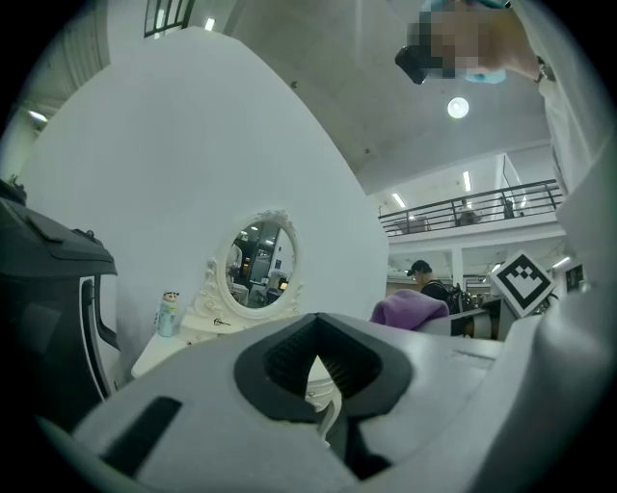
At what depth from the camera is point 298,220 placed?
109.2 centimetres

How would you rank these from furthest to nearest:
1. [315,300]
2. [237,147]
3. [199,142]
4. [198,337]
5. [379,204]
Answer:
[379,204]
[315,300]
[237,147]
[199,142]
[198,337]

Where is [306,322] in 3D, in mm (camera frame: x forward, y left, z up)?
(94, 4, -54)

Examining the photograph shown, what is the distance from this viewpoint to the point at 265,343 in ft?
0.223

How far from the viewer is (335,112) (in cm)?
321.9

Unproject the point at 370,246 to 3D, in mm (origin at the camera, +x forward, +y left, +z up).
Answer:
(1756, -739, -25)

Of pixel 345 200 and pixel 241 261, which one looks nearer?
pixel 241 261

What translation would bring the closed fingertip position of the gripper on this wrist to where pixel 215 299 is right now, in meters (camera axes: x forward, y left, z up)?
(0.585, 0.542, -0.252)

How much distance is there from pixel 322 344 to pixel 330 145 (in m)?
1.863

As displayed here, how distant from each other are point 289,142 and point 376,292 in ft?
6.385

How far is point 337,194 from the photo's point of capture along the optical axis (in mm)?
1443

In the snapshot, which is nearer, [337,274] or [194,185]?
[194,185]

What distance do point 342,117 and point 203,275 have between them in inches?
192.46

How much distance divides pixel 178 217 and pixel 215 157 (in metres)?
0.431

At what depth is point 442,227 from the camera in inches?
123.95

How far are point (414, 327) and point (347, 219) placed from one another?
1.434 m

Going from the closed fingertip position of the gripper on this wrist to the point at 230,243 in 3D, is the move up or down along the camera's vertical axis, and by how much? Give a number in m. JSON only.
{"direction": "up", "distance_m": 0.064}

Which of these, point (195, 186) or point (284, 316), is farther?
point (284, 316)

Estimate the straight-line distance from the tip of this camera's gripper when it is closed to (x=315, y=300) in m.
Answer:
1.075

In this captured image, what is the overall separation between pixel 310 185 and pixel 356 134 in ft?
13.421

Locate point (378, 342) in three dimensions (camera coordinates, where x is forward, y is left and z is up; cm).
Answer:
(6.4, -3.5, -5.1)

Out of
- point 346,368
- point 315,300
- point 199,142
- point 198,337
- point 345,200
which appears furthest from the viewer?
point 345,200

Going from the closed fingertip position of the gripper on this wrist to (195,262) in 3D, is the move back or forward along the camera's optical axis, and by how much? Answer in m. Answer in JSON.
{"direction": "forward", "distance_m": 0.540}

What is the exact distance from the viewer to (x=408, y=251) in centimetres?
346.8

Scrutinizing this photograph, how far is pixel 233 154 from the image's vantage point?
2.637 ft

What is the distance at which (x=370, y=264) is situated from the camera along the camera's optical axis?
172.2 cm

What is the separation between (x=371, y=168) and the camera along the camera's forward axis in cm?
464.6
